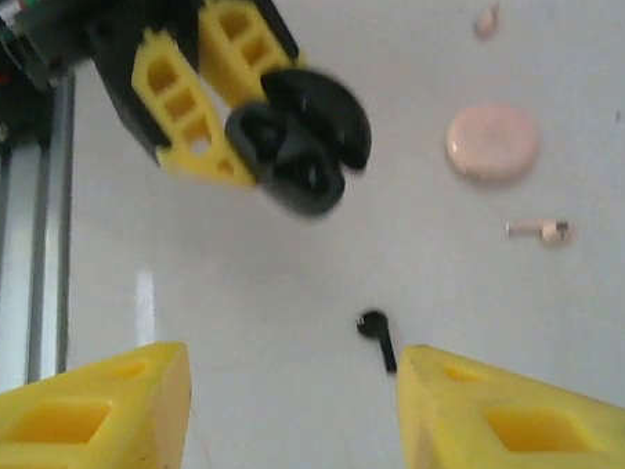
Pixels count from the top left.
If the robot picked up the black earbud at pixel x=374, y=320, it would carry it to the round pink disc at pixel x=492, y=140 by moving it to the right in the frame.
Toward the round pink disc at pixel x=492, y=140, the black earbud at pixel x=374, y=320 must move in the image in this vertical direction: up.
